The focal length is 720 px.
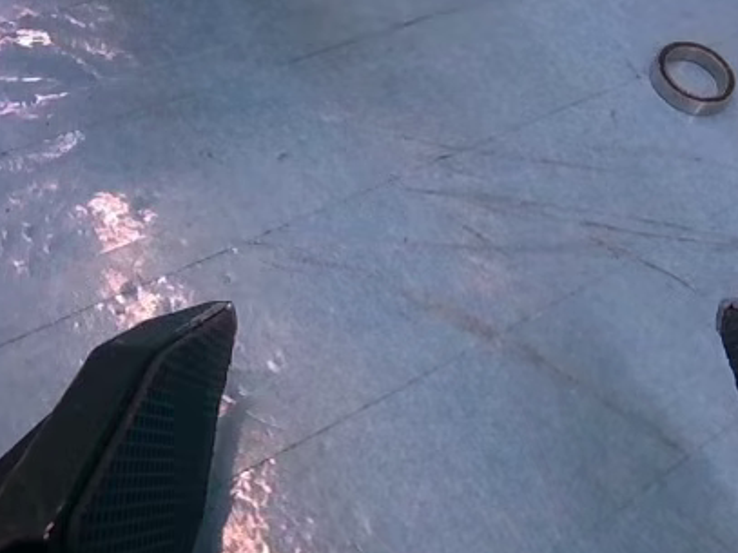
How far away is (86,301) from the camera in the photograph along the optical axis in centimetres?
12.3

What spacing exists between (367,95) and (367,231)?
0.034 m

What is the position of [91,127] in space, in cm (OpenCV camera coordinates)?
(-5.4, -2.9, 13.9)

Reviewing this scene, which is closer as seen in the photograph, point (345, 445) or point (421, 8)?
point (345, 445)

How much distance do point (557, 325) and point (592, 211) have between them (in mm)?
28

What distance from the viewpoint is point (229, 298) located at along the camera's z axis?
12.7cm

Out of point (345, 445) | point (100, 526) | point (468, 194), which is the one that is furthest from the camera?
point (468, 194)

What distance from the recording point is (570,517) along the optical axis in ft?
0.383

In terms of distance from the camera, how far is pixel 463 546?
11.3 centimetres

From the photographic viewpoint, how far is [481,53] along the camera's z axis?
0.163m

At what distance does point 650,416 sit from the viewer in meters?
0.127

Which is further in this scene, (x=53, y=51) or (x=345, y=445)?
(x=53, y=51)

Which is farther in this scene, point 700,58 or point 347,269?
point 700,58

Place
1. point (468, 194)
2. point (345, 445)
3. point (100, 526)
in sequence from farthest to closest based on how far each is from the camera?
point (468, 194), point (345, 445), point (100, 526)

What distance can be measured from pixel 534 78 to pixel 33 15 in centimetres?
11.0

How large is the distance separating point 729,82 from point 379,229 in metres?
0.097

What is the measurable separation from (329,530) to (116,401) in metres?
0.050

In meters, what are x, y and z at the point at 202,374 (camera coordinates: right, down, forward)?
(-0.021, 0.013, 0.094)

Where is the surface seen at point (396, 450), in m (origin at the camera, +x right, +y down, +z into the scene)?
(0.005, 0.028, 0.119)

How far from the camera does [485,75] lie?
16.0 centimetres

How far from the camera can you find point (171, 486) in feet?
0.271

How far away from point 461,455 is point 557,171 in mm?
65

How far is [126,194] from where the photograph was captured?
13.4 cm
